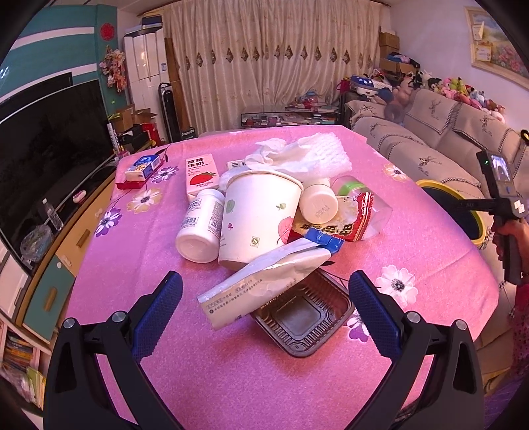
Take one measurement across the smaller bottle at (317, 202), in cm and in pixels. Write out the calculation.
Physical span ≈ 4.8 cm
Edges: (309, 181), (325, 222)
Span in pixels = √((325 - 309)² + (222 - 181)²) = 44 px
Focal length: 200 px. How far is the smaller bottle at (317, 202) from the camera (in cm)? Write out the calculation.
Depth = focal length · physical span / span in pixels = 200 · 4.8 / 44 = 21.8 cm
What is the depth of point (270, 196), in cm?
18.4
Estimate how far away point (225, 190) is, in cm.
22.2
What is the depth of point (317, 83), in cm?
228.2
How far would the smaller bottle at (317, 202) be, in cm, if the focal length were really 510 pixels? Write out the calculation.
Depth = focal length · physical span / span in pixels = 510 · 4.8 / 44 = 55.6 cm
